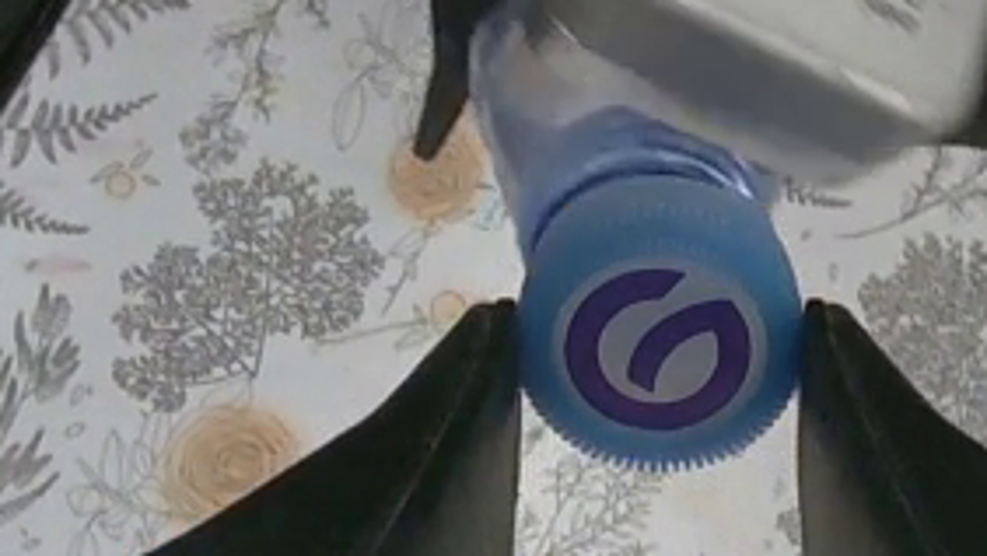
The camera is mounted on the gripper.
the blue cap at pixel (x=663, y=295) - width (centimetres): 2.9
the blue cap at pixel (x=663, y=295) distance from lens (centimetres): 13.8
